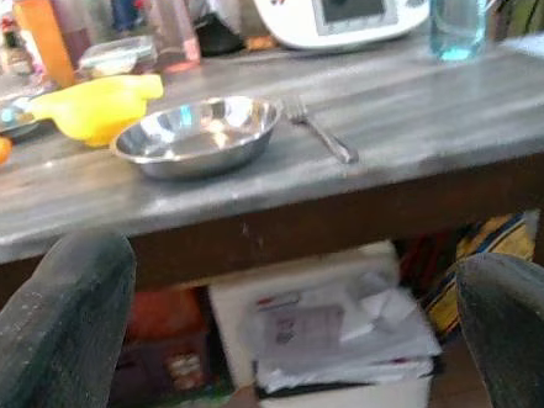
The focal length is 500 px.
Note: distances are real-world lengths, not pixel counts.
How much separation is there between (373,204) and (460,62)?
29.7 centimetres

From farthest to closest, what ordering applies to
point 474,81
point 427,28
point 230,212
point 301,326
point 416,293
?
point 416,293, point 301,326, point 427,28, point 474,81, point 230,212

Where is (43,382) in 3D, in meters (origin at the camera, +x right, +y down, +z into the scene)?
(-0.028, 0.022, 0.059)

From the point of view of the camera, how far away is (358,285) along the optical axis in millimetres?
956

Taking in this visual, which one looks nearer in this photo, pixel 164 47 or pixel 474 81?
pixel 474 81

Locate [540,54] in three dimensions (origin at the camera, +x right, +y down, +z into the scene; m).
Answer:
(0.313, -0.174, 0.593)

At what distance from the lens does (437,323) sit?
40.32 inches

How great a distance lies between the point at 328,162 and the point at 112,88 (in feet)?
0.863

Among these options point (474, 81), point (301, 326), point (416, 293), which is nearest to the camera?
point (474, 81)

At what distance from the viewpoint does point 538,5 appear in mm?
898

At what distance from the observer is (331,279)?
3.215 feet

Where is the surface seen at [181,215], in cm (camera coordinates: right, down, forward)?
(-7.0, 0.9, 38.4)

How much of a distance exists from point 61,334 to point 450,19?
0.655 metres

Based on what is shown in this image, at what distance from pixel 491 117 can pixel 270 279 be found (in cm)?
60.9

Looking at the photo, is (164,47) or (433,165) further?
(164,47)

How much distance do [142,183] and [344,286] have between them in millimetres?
611

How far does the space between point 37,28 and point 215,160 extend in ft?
1.449

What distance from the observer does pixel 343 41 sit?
0.729 m

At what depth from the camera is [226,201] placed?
1.262ft

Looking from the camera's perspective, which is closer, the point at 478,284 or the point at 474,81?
the point at 478,284

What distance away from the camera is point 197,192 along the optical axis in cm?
40.0

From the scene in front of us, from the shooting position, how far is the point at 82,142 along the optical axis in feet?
1.838

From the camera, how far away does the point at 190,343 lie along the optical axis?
1.039 meters
